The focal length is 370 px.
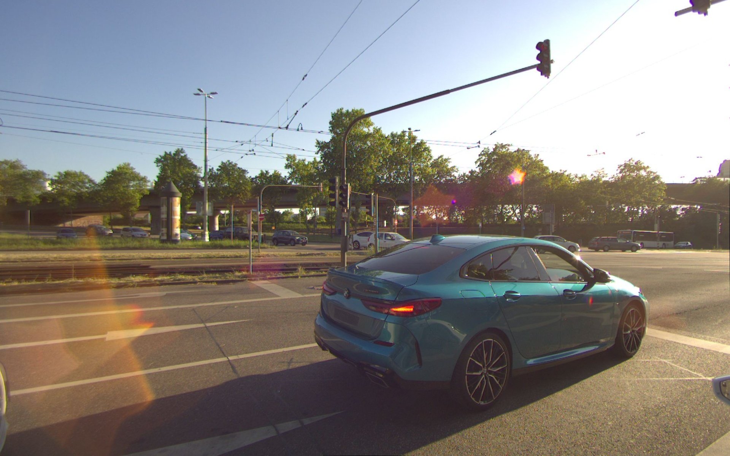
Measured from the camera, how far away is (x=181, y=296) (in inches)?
318

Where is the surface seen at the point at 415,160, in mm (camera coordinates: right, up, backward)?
(6901, 9811, -54444)

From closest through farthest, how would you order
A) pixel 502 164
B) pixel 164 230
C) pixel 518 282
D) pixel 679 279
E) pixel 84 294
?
1. pixel 518 282
2. pixel 84 294
3. pixel 679 279
4. pixel 164 230
5. pixel 502 164

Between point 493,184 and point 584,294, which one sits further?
point 493,184

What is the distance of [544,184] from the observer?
218 feet

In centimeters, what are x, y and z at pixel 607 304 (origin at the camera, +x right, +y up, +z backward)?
(275, -81, -431)

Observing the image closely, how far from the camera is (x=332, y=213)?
235 ft

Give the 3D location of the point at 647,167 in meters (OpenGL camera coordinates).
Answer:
(58.51, 12.66, -78.22)

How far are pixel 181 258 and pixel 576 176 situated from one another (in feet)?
249

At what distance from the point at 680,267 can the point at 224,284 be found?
705 inches

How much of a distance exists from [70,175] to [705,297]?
101 metres

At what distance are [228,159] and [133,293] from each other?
7186cm

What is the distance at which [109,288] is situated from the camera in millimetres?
9251

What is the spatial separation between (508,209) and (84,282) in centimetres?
7077

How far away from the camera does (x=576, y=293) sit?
3929 millimetres

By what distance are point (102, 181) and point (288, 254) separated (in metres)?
73.2

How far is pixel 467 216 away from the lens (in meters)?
74.9

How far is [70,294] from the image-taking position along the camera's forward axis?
828 cm

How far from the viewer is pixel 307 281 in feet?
34.6

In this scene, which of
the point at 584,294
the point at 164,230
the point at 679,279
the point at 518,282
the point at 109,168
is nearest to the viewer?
the point at 518,282

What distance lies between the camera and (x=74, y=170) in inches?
3125

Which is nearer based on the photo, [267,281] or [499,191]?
[267,281]

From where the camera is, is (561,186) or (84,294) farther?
(561,186)
